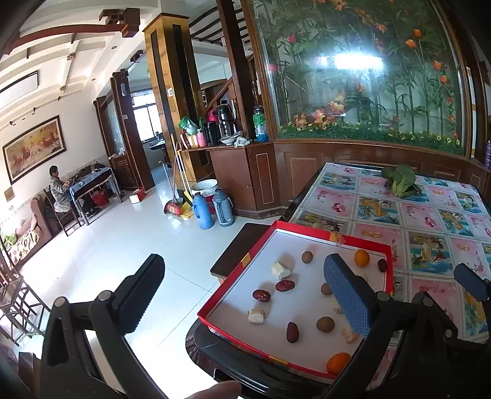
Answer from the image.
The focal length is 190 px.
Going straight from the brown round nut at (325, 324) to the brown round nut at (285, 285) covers nine centimetres.
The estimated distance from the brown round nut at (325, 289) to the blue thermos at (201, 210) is one hundred fifty-eight centimetres.
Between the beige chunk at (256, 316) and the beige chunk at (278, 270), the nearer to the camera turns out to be the beige chunk at (256, 316).
